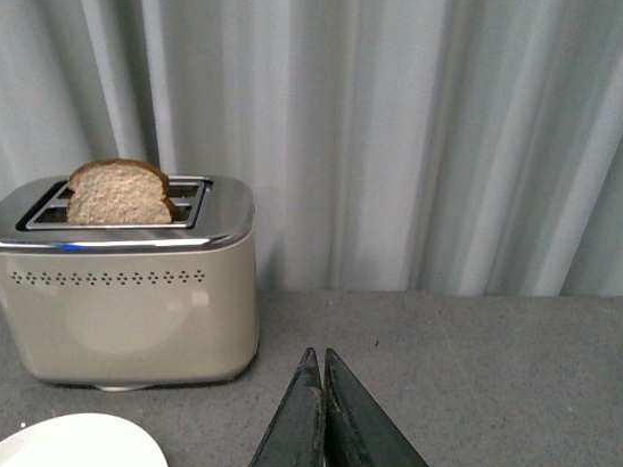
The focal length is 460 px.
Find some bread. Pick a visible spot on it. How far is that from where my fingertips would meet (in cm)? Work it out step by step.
Where the fingertips would meet: at (306, 360), depth ≈ 10.0 cm
Bread: at (116, 190), depth ≈ 41.4 cm
Ahead = object depth - fingertip depth = 41.4 - 10.0 = 31.4 cm
Right of the fingertips ≈ -14.9 cm
Down from the fingertips ≈ -8.4 cm
Straight-line distance = √(ahead² + right² + down²) = √(31.4² + (-14.9)² + (-8.4)²) = 35.8 cm
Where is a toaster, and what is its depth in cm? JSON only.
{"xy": [116, 306], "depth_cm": 40.6}
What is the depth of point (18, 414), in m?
0.448
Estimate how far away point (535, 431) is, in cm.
42.5
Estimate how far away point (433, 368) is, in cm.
49.8
